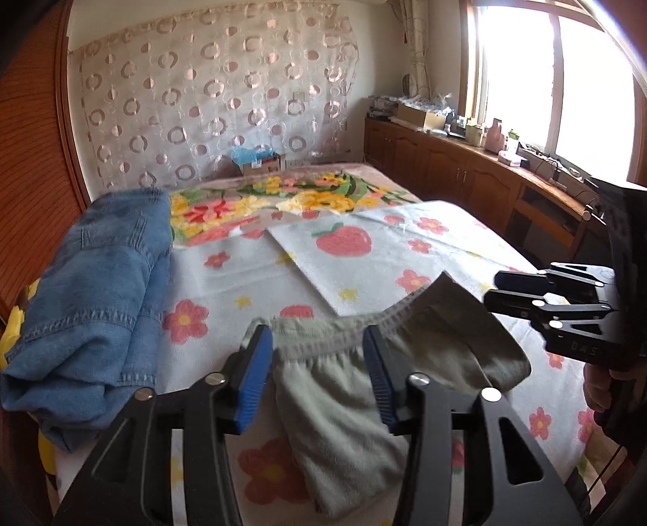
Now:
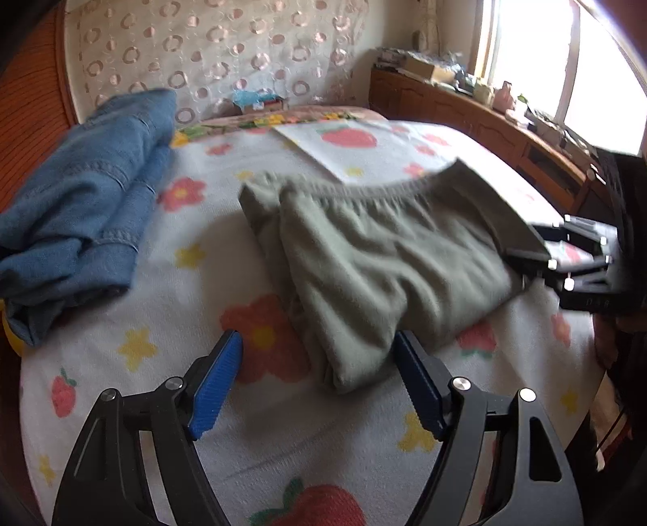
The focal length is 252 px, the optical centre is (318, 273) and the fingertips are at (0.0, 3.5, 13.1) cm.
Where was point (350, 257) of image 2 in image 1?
[336, 418]
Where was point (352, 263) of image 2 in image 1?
[337, 425]
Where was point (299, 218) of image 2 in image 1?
[287, 393]
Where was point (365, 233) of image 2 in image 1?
[348, 389]
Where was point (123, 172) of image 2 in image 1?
[128, 315]
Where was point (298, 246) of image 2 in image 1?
[290, 419]
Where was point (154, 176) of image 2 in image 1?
[157, 302]
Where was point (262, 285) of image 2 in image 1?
[270, 429]
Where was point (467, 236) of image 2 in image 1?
[447, 362]
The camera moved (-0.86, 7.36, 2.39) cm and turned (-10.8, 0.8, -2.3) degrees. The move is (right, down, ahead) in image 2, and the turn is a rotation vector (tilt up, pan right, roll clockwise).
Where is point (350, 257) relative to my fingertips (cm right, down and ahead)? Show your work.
In image 1: (336, 418)
Lens distortion: too large to triangulate
Depth: about 12.6 cm
Right of the camera = (x - centre x) * depth / focal length = (350 - 318) * 12.6 / 252 = 1.6 cm
Down from the camera = (y - centre y) * depth / focal length = (257 - 273) * 12.6 / 252 = -0.8 cm
From the fingertips = (right, down, depth) - fingertips = (1.6, -0.8, 12.6) - (0.0, 3.5, 13.1) = (1.6, -4.3, -0.5) cm
If I closed now, would that point be between the fingertips? no
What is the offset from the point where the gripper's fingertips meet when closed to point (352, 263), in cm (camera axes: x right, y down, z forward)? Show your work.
In image 1: (337, 425)
Lens distortion: too large to triangulate
Depth: about 12.3 cm
Right of the camera = (x - centre x) * depth / focal length = (352 - 318) * 12.3 / 252 = 1.7 cm
Down from the camera = (y - centre y) * depth / focal length = (263 - 273) * 12.3 / 252 = -0.5 cm
From the fingertips = (right, down, depth) - fingertips = (1.7, -0.5, 12.3) - (0.0, 3.5, 13.1) = (1.7, -4.0, -0.8) cm
If I closed now, would that point be between the fingertips? no
